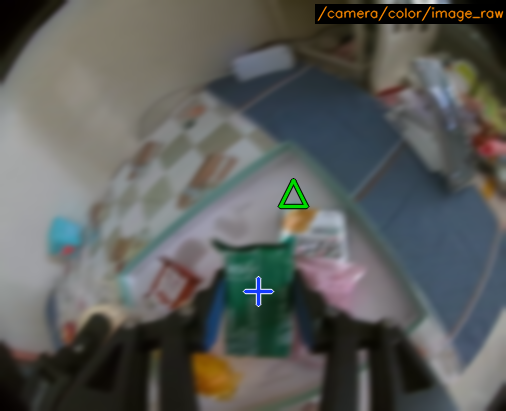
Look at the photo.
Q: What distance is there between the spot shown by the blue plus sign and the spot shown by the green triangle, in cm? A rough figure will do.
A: about 14 centimetres
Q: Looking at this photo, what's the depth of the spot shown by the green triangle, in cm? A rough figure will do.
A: about 21 centimetres
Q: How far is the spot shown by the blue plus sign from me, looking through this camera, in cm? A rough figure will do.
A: about 10 centimetres
